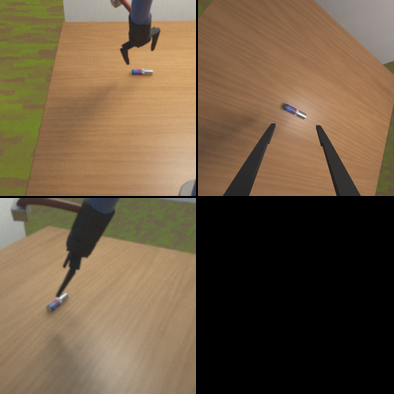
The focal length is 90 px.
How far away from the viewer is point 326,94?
11.29 inches

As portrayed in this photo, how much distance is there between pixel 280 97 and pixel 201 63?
0.181m

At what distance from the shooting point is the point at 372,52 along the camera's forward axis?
0.508 metres

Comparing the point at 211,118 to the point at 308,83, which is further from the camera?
the point at 308,83

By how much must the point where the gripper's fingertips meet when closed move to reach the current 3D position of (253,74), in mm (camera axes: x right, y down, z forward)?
(-108, -112, 56)

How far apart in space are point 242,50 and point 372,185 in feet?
2.112

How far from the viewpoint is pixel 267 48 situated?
23.1 centimetres

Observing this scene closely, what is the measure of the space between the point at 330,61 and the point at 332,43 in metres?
0.068

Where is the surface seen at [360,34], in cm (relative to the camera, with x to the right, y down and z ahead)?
(33.7, -33.6, 45.0)

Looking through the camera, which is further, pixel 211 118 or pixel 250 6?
pixel 250 6

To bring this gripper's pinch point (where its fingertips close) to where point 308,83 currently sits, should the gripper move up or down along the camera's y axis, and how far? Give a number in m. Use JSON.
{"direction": "up", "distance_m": 0.097}

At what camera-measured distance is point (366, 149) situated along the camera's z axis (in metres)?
0.335

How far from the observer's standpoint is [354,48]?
0.340 metres

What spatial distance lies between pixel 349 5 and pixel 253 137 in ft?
2.031

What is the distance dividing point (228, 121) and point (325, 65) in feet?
1.041

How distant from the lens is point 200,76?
0.599ft

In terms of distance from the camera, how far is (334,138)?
0.287 metres

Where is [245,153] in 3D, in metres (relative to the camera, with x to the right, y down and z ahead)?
(-0.119, 0.130, 0.202)

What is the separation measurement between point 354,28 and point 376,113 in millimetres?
430

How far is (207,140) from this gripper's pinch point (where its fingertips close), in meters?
0.191

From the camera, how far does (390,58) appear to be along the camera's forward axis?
1.640ft

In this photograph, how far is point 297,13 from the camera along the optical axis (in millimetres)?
266

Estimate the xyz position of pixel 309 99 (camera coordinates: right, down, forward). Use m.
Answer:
(0.043, 0.005, 0.265)

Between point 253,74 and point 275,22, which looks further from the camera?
point 275,22
